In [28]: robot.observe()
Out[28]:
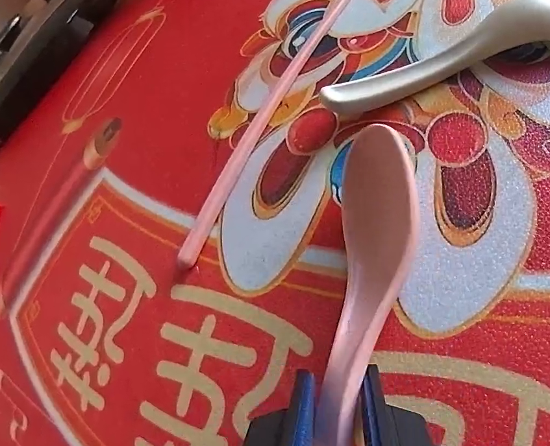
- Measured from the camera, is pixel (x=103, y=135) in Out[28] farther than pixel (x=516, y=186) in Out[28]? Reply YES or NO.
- YES
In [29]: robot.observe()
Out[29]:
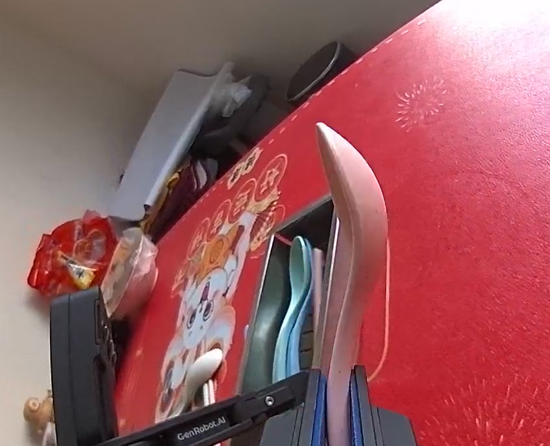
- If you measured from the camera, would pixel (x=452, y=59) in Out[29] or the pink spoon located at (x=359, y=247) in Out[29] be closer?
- The pink spoon located at (x=359, y=247) in Out[29] is nearer the lens.
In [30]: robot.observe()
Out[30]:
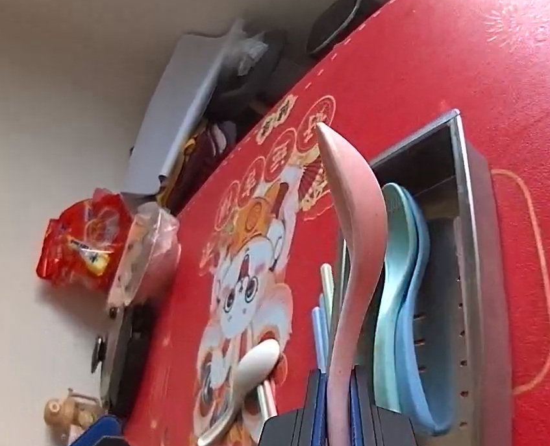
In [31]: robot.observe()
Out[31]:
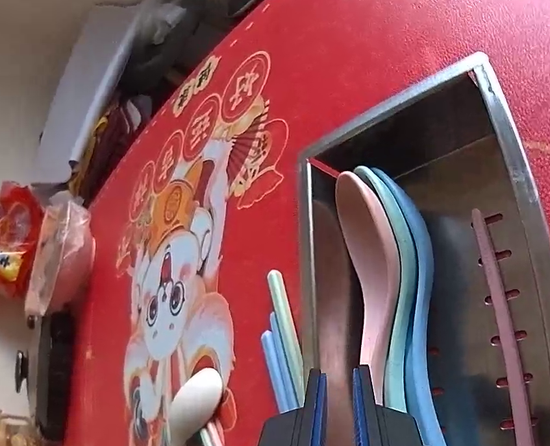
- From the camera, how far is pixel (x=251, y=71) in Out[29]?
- Looks like 1.371m.
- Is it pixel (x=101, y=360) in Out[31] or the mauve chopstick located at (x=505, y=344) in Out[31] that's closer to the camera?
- That would be the mauve chopstick located at (x=505, y=344) in Out[31].
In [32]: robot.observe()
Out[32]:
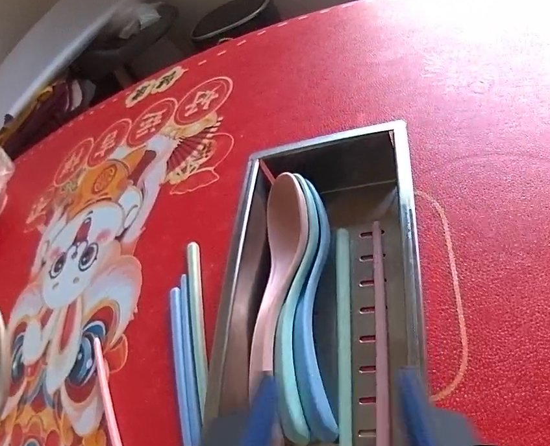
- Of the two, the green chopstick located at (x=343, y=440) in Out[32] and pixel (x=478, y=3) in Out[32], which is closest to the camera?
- Going with the green chopstick located at (x=343, y=440) in Out[32].
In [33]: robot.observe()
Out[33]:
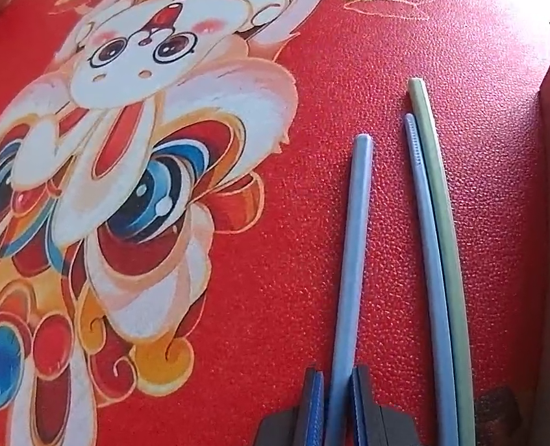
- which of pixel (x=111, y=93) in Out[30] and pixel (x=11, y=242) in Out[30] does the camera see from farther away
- Pixel (x=111, y=93) in Out[30] is further.
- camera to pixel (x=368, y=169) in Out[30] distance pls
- Approximately 0.116m.
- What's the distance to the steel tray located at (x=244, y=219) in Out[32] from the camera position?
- Its depth is about 0.218m.
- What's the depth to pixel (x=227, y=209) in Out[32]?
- Its depth is about 0.293m.
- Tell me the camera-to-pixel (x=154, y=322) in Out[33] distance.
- Its depth is about 0.141m.
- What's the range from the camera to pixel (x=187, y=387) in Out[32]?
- 0.211m, roughly.
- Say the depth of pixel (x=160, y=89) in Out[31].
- 1.025m.
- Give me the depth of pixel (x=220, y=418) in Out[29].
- 0.160m or so.
